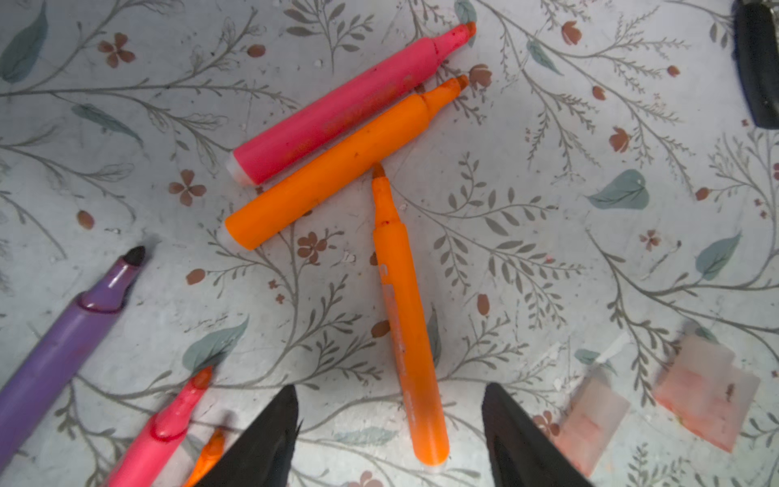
If the pink pen near 353,102 started tipping sideways toward the pinkish translucent pen cap near 590,425, which side of the pink pen near 353,102, right or left as the camera sees it, would need a brace? right
During a right-to-left gripper sweep in the camera's view, is the purple pen near 85,322 reached after or before the gripper's present spot? after
Coming at the pinkish translucent pen cap near 590,425 from the side nearest the gripper: is that from the left or right in the image? left
Between the purple pen near 85,322 and the image centre, which has the larger pixel x-coordinate, the centre or the object? the centre
